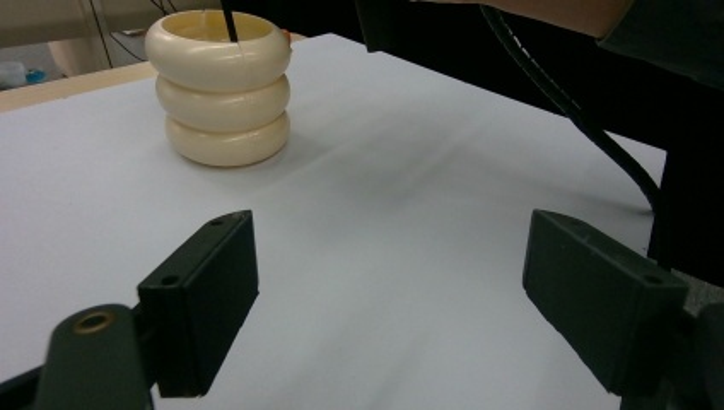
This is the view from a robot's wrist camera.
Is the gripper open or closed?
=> The gripper is open.
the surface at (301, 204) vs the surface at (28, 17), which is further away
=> the surface at (28, 17)
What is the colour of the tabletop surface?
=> The tabletop surface is white.
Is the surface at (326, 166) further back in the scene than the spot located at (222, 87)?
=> yes
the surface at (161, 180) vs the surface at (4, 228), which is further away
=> the surface at (161, 180)
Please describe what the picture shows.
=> The picture shows the two dark jaws of a gripper over a white tabletop, with a cream-coloured ringed container standing at the upper left and a black cable and part of a person's arm at the upper right.
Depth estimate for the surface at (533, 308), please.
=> 238 millimetres
